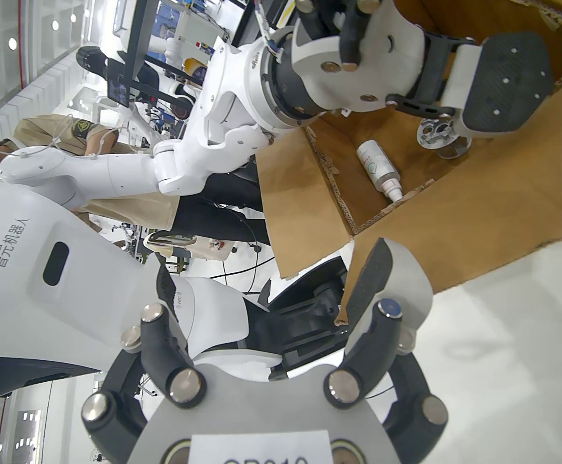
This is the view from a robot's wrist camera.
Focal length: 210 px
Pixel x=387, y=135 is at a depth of 35.4 centimeters.
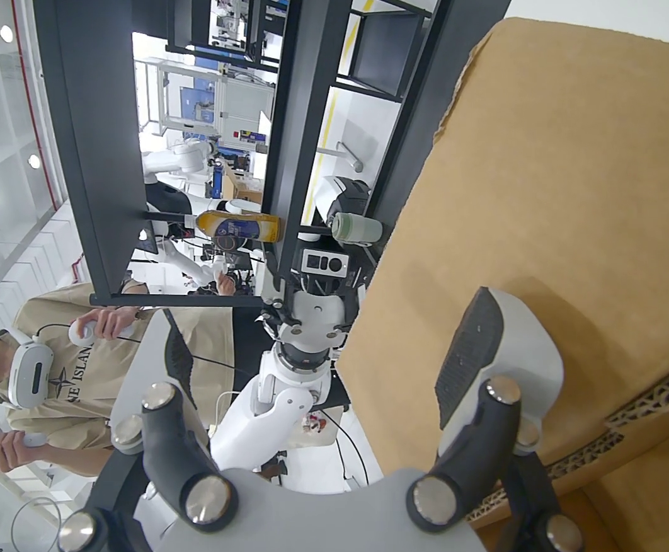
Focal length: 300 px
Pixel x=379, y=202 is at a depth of 94.3 centimeters.
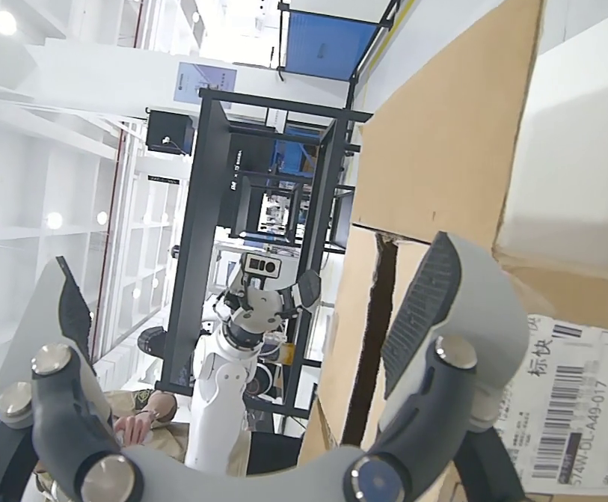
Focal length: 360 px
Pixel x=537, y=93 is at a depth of 39.3 centimeters.
